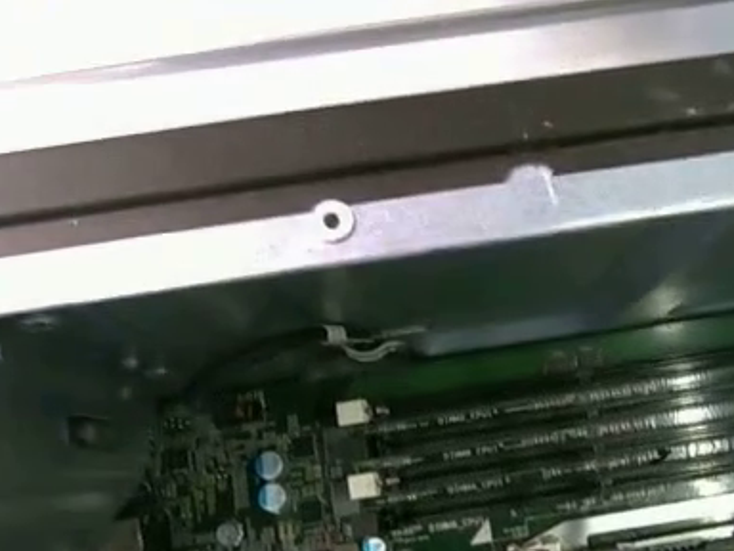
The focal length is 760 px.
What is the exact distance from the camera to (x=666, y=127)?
3.39 inches

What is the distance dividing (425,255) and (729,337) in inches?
6.96

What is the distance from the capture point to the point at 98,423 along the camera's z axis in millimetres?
152

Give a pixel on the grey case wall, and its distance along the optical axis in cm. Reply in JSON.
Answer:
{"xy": [371, 247], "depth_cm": 8.5}

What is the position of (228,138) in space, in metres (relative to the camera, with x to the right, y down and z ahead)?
(-0.016, -0.015, 0.087)

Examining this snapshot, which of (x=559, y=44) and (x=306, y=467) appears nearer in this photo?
(x=306, y=467)

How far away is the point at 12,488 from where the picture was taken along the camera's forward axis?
12.2cm

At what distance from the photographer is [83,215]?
87mm

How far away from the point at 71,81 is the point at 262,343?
0.518 feet

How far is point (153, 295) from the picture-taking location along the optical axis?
87 millimetres

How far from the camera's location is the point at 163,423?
0.229m

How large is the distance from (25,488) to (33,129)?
18.1 centimetres

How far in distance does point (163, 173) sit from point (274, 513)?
157 millimetres

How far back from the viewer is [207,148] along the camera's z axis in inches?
3.42

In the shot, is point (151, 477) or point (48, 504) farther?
point (151, 477)

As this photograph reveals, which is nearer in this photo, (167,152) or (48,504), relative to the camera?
(167,152)

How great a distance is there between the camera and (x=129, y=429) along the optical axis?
170mm

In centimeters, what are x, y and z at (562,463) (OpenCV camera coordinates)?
(5.8, 5.6, 22.0)
